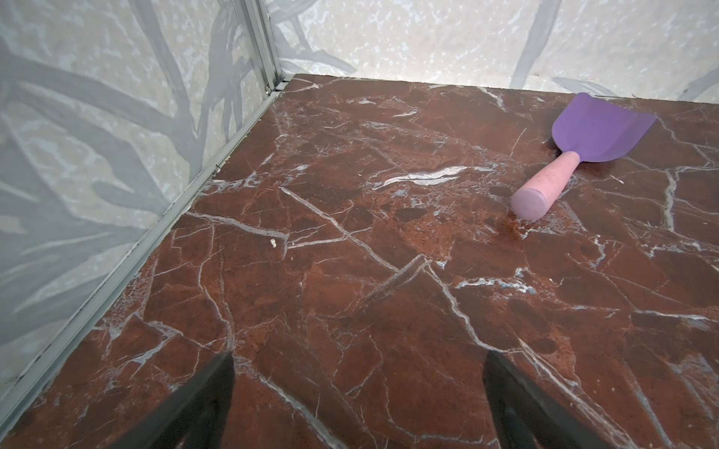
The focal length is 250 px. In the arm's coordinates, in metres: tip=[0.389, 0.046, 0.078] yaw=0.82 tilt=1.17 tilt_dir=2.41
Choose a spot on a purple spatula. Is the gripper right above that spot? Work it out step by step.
Purple spatula: at (583, 136)
Spot straight below the gripper: (362, 399)
Error right in the picture ≈ 0.231 m
Error up in the picture ≈ 0.206 m
Picture right, in the arm's axes = (cos(yaw), sin(yaw)) = (cos(0.82), sin(0.82)) = (0.682, 0.731)
Picture up, in the arm's axes = (-sin(yaw), cos(yaw)) = (-0.731, 0.682)
Move = error right · picture right + error up · picture up = 0.231 · (0.682, 0.731) + 0.206 · (-0.731, 0.682) = (0.007, 0.309) m
Goal = tip + move = (0.389, 0.046) + (0.007, 0.309) = (0.396, 0.355) m
Distance to move = √(0.007² + 0.309²) = 0.309 m
Lined up (within 0.02 m)? 0.309 ≥ 0.02, so no
